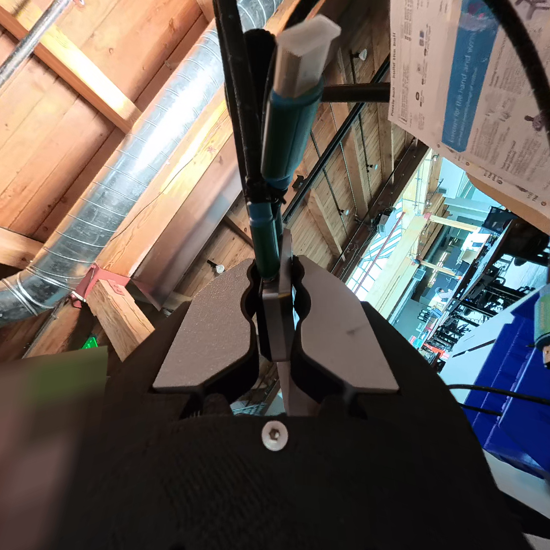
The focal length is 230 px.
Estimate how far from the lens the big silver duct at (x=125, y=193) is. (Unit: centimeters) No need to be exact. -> Close to 143 cm.
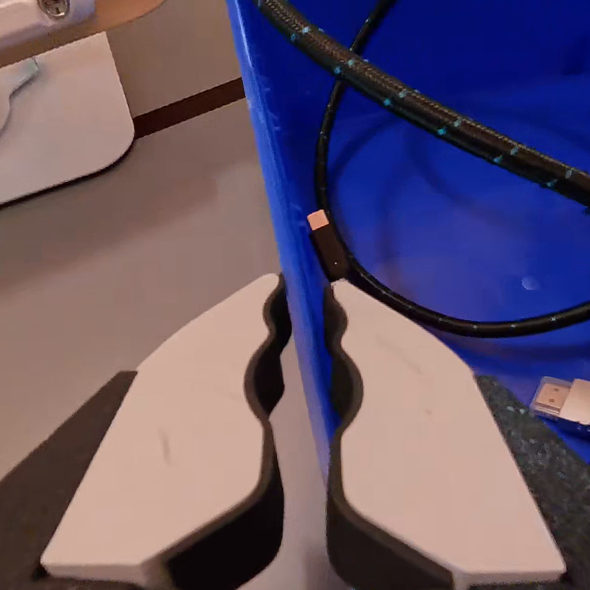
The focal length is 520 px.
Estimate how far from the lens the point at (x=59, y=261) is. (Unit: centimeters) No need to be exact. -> Close to 27 cm.
